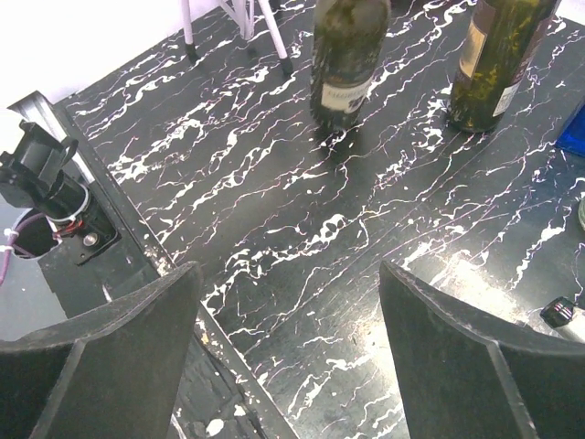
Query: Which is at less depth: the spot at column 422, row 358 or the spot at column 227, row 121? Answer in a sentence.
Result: In the depth comparison of the spot at column 422, row 358 and the spot at column 227, row 121, the closer one is the spot at column 422, row 358.
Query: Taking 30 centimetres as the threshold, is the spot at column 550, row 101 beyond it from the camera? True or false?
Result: True.
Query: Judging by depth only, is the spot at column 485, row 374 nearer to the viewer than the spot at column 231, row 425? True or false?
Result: True.
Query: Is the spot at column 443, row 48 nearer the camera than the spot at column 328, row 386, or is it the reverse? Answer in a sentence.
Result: The spot at column 443, row 48 and the spot at column 328, row 386 differ in depth, and the closer of them is the spot at column 328, row 386.
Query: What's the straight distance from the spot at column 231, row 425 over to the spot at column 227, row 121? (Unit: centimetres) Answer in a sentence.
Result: The distance from the spot at column 231, row 425 to the spot at column 227, row 121 is 42.5 centimetres.
